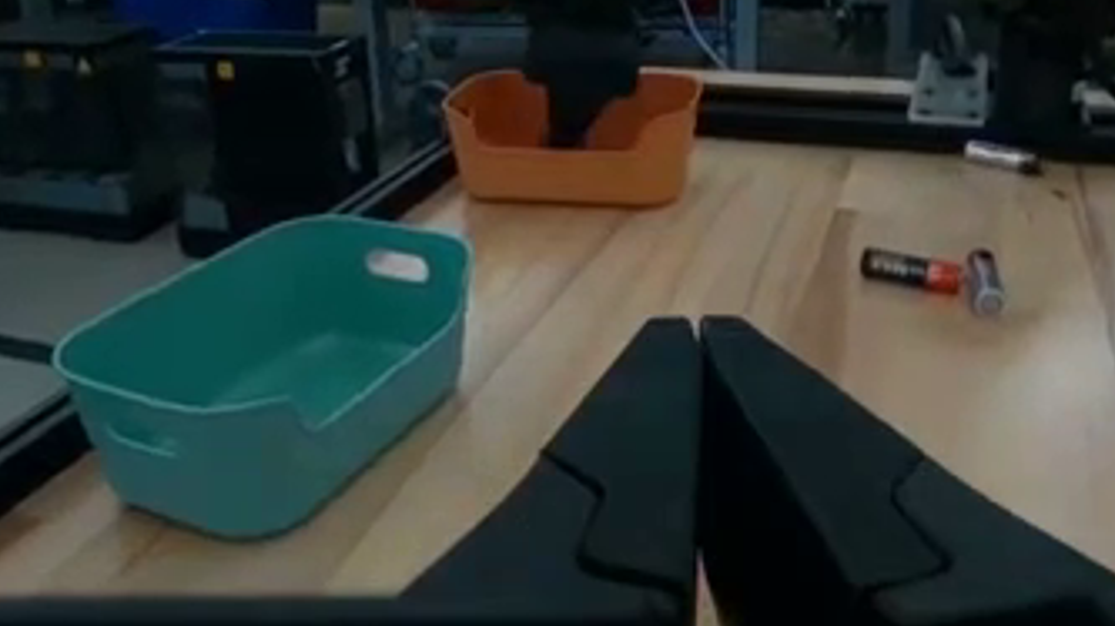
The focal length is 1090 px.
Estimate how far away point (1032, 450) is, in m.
0.41
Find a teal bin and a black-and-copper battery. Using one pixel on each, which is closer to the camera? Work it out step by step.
Teal bin: at (266, 369), depth ≈ 47.1 cm
Black-and-copper battery: at (885, 266), depth ≈ 54.5 cm
Compare the depths: 47.1 < 54.5
Closer to the camera: teal bin
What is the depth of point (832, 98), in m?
0.80
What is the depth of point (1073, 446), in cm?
40.8
